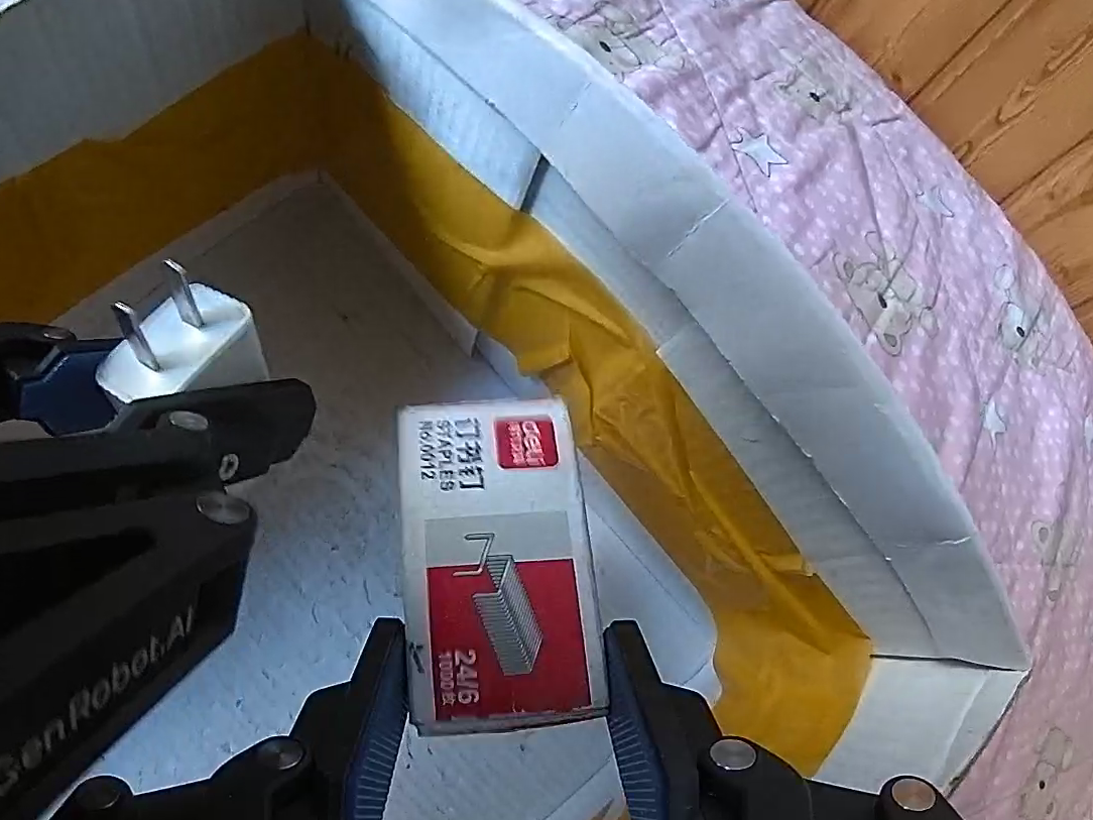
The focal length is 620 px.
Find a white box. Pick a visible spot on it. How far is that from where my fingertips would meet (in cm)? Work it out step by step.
Where the fingertips would meet: at (509, 646), depth ~ 12.9 cm
White box: at (502, 622), depth ~ 11.3 cm
Forward = object depth - fingertip depth = 11.3 - 12.9 = -1.6 cm
Right of the fingertips ~ -0.1 cm
Down from the fingertips ~ -0.9 cm
Total distance = sqrt(forward**2 + right**2 + down**2) = sqrt((-1.6)**2 + (-0.1)**2 + (-0.9)**2) = 1.8 cm
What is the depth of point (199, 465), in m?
0.082
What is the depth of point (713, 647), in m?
0.184
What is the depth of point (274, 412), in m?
0.117
